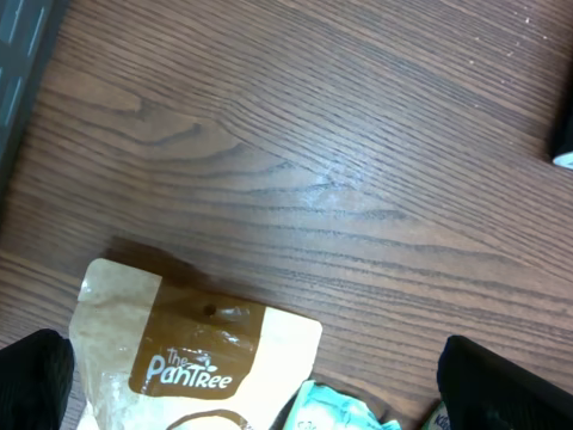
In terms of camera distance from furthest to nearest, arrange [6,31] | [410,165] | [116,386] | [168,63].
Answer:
1. [410,165]
2. [168,63]
3. [116,386]
4. [6,31]

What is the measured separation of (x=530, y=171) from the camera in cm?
27.9

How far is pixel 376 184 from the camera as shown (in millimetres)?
264

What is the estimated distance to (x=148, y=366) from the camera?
21.4 cm

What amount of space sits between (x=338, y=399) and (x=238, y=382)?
7.3 cm

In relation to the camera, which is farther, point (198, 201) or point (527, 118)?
point (527, 118)

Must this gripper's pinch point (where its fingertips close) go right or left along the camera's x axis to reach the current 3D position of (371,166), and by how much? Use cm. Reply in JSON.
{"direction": "right", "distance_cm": 6.5}

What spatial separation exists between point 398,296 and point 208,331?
132mm

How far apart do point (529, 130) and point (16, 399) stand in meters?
0.313

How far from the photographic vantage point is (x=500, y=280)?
0.933 ft

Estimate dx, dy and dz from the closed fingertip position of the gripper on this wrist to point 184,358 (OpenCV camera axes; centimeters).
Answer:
(-5.0, 5.0, 12.6)

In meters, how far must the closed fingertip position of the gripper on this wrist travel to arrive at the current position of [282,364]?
0.167

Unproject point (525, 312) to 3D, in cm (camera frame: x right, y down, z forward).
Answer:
(16.9, 6.9, 29.0)

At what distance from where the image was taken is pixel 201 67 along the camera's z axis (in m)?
0.239

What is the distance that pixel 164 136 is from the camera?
0.239 metres

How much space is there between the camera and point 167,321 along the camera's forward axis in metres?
0.222

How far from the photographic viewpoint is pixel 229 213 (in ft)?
0.822

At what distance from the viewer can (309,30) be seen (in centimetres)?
24.7

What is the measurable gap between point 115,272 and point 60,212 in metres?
0.056

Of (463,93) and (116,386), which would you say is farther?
(463,93)

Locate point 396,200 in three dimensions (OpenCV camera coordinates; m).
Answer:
(0.073, -0.010, 0.267)

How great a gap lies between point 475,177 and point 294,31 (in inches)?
6.10

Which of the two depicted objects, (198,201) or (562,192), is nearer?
(198,201)

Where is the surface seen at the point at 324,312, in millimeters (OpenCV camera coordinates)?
(25, 66, 267)

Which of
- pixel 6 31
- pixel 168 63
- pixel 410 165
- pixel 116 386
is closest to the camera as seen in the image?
pixel 6 31

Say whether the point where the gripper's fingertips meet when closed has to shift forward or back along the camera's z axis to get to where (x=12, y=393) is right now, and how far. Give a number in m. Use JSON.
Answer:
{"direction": "back", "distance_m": 0.023}

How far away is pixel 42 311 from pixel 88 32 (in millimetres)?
179
